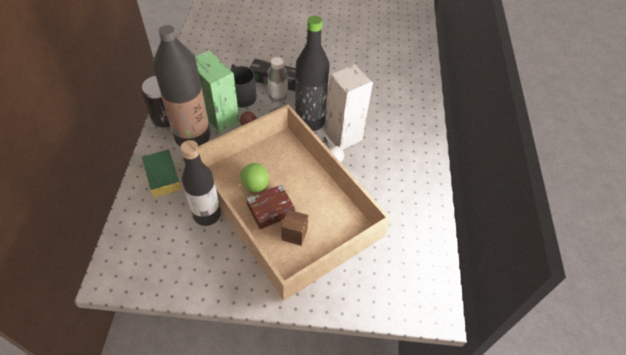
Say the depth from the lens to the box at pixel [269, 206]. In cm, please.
approx. 104.8 cm

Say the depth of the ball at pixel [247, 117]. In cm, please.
approx. 118.4 cm

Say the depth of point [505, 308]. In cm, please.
approx. 80.6 cm

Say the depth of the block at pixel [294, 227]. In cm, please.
approx. 98.5 cm

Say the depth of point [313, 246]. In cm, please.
approx. 102.8 cm

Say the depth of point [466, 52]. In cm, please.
approx. 119.7 cm

